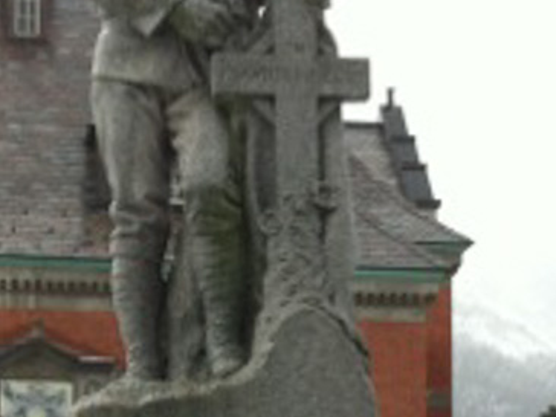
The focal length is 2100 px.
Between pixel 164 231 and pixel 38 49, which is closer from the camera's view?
pixel 164 231

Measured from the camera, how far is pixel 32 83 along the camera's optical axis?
40.6m

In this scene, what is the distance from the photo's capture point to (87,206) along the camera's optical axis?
38117mm

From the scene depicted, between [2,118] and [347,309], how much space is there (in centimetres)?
3057

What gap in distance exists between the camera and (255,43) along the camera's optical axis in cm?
974

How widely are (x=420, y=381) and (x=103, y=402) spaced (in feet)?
96.9

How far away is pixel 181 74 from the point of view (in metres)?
9.86

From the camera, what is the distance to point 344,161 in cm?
976

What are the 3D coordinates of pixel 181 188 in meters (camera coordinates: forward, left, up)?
(9.90, 0.46, 0.09)

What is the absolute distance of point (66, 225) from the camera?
37883mm

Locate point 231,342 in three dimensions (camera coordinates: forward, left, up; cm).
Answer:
(962, 21, -62)

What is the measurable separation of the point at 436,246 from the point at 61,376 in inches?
404

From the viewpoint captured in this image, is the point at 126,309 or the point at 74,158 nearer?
the point at 126,309

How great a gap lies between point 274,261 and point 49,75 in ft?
104

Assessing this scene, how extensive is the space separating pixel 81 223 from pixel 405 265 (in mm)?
5949

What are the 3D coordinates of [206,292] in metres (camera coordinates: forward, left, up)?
(9.64, 0.33, -0.39)

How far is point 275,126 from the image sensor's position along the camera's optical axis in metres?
9.59

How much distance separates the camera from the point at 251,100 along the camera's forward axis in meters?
9.64

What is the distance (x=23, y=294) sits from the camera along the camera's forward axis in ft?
123

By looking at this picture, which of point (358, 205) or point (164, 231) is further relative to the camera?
point (358, 205)

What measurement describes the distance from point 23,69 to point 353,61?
104ft
